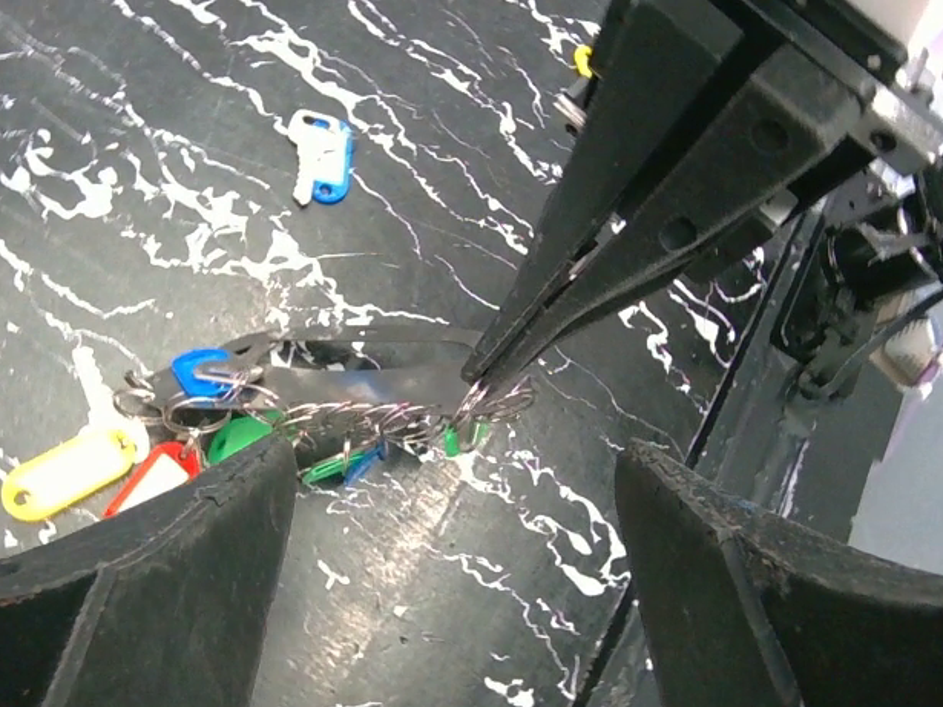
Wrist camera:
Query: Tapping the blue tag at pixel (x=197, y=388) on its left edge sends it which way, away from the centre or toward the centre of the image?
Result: toward the centre
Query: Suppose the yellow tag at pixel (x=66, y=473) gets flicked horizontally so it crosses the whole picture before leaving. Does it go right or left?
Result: right
